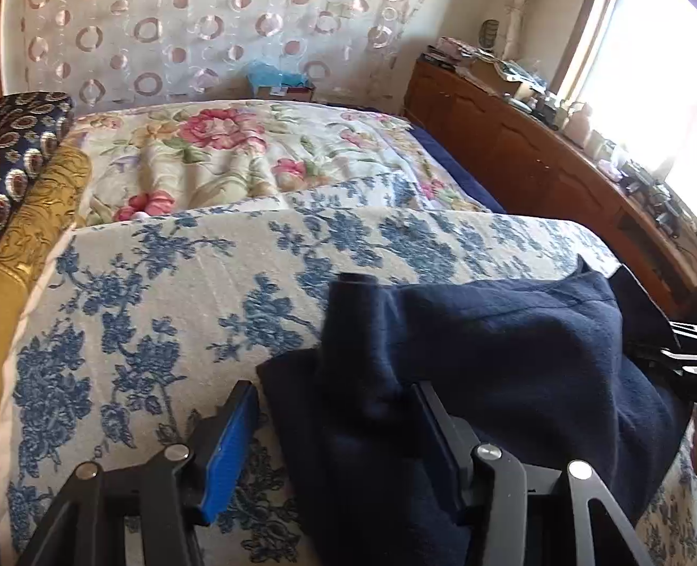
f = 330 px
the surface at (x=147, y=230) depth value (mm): 165
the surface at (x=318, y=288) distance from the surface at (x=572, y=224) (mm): 355
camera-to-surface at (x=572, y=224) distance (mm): 340
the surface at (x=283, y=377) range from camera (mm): 121
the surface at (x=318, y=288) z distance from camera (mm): 167
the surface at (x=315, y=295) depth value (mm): 163
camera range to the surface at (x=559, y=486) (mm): 59
